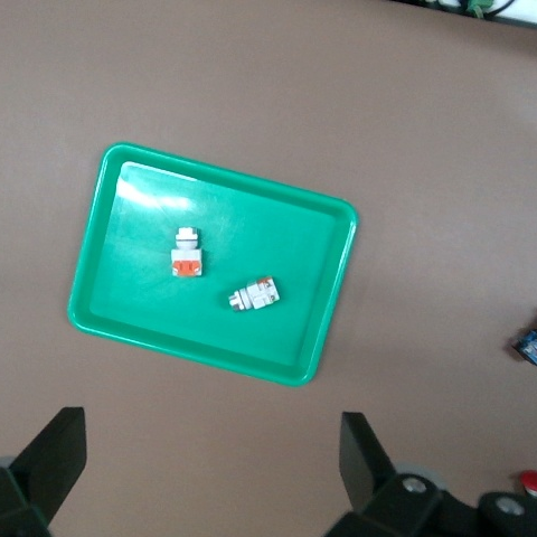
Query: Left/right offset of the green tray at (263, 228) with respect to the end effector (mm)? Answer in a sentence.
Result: The horizontal offset in the image from the tool tip to the green tray at (263, 228) is 40 millimeters right.
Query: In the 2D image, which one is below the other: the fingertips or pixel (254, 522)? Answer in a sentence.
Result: In the 2D image, pixel (254, 522) is below the fingertips.
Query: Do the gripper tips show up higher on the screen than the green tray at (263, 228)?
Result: No.
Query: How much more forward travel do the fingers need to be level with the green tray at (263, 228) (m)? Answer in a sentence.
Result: The remaining forward travel before the fingers are even with the green tray at (263, 228) is 0.424 meters.
